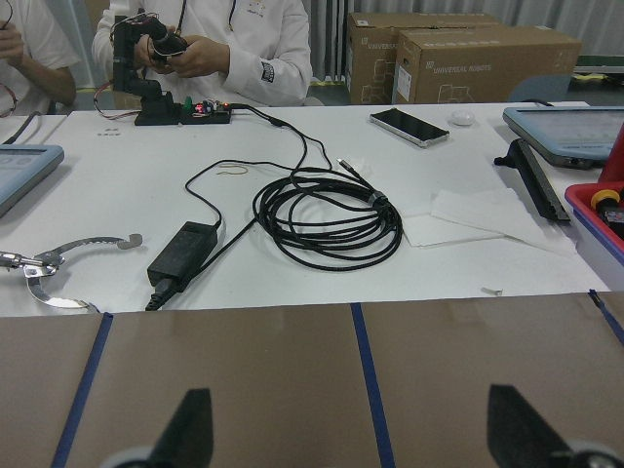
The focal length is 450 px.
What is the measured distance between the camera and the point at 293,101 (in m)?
1.323

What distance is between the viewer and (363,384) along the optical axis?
1.235 feet

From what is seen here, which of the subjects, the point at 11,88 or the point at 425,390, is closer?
the point at 425,390

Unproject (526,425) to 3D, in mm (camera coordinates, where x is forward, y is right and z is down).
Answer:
(119, 56, 50)

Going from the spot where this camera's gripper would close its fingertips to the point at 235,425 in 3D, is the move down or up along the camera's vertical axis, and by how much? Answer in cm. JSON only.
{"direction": "down", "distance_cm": 8.9}

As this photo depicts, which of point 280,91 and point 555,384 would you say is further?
point 280,91

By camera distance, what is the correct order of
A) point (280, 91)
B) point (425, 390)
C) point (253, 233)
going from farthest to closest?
point (280, 91)
point (253, 233)
point (425, 390)

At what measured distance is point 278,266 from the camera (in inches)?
23.67

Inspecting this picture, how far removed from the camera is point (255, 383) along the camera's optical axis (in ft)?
1.235

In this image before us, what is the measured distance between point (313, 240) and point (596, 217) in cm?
39.6

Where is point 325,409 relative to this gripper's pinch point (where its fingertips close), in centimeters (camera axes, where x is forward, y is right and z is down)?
(19.8, -0.3, 8.1)

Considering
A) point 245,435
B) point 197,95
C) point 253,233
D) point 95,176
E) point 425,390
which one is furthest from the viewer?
point 197,95

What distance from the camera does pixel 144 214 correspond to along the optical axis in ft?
2.278

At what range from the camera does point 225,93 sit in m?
1.204

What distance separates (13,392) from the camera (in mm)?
368

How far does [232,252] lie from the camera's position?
626mm

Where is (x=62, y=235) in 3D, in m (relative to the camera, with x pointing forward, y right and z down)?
(0.650, -0.360, 0.002)

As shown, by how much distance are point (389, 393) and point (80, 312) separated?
37.3 cm

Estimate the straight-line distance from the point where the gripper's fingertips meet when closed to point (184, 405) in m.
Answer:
0.057

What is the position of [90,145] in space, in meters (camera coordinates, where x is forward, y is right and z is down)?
(0.874, -0.432, -0.170)

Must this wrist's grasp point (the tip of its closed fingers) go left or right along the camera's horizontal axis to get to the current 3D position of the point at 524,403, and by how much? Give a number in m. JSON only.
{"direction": "right", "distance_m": 0.049}

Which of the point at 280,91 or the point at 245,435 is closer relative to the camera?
the point at 245,435

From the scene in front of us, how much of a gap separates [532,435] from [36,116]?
3.697ft

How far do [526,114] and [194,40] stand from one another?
760 millimetres

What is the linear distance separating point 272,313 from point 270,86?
0.935 m

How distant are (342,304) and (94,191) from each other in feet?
1.669

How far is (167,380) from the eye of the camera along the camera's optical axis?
1.239 ft
